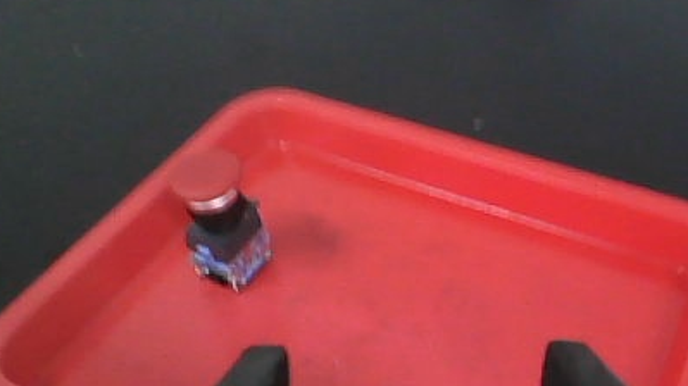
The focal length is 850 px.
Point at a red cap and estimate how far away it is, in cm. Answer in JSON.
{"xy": [206, 178], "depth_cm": 43.8}
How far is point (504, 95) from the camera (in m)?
0.60
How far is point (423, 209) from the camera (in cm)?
51.9
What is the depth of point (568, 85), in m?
0.61
